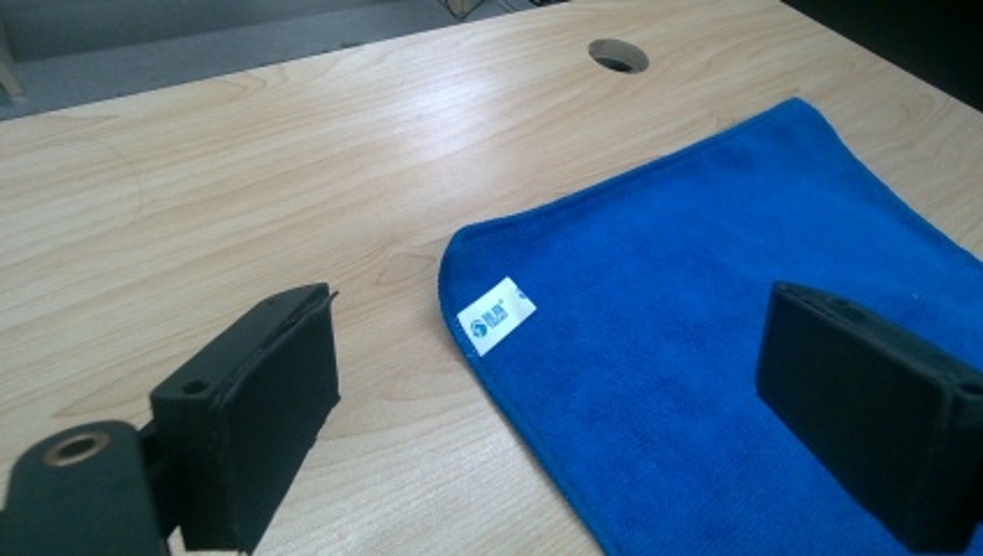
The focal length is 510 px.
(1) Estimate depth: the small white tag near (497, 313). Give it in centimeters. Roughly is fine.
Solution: 23
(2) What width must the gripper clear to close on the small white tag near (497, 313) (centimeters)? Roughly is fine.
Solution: 2
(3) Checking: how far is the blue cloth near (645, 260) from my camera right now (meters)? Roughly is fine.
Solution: 0.26
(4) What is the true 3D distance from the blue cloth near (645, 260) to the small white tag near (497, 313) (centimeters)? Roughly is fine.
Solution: 9
